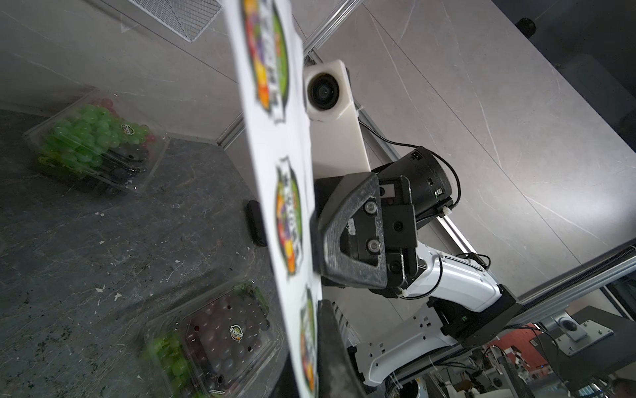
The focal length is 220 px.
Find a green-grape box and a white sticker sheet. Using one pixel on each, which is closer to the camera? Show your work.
Green-grape box: pixel (100, 143), depth ≈ 37.8 cm
White sticker sheet: pixel (266, 40), depth ≈ 5.2 cm
Comparison: 5.2 < 37.8
Closer: white sticker sheet
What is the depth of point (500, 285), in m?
0.352
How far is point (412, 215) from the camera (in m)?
0.155
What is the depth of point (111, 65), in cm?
44.8
